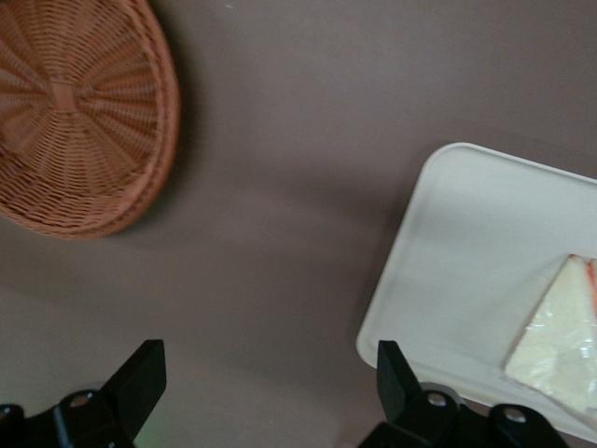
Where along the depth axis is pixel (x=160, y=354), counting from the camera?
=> Roughly 144 mm from the viewpoint.
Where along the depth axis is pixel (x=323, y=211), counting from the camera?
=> Roughly 385 mm from the viewpoint.
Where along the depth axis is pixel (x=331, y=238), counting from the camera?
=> Roughly 393 mm from the viewpoint.
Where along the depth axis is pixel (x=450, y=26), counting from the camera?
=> Roughly 314 mm from the viewpoint.
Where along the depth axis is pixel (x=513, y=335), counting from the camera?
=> Roughly 389 mm from the viewpoint.
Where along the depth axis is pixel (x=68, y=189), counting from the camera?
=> Roughly 421 mm from the viewpoint.
